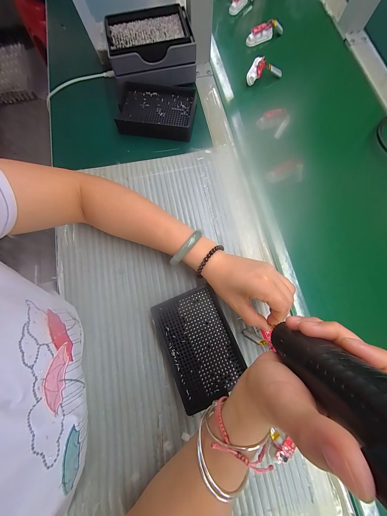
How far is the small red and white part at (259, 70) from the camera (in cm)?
38.2
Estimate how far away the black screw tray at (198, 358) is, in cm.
26.3
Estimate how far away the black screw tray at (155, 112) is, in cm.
35.8
